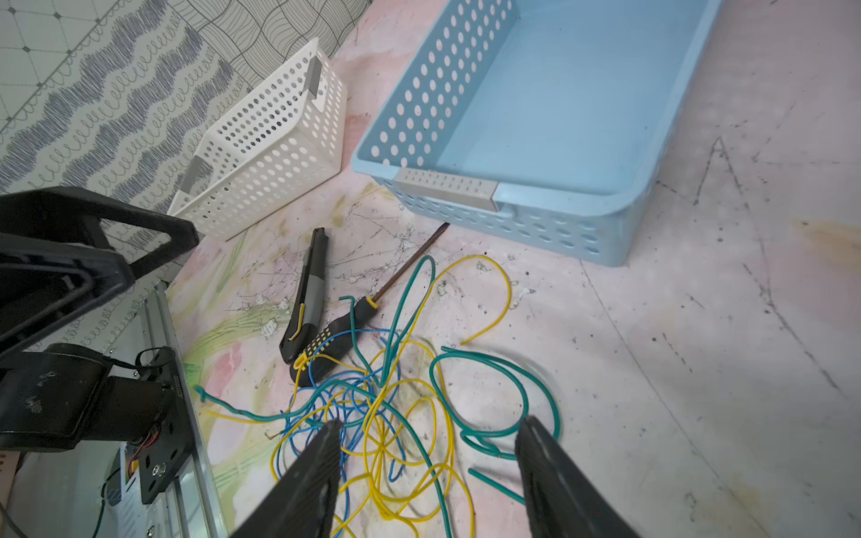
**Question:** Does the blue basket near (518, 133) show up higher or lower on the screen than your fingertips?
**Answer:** higher

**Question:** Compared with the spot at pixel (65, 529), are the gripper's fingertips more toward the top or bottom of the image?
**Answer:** top

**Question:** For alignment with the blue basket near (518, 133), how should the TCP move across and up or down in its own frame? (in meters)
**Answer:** right: 0.083 meters, up: 0.064 meters

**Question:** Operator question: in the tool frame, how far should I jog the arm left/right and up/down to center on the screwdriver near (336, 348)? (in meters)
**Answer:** left: 0.080 meters, down: 0.090 meters

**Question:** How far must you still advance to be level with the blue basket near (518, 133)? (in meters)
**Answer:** about 0.239 meters

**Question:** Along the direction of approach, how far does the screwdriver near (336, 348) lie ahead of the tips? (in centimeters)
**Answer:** about 13.9 centimeters

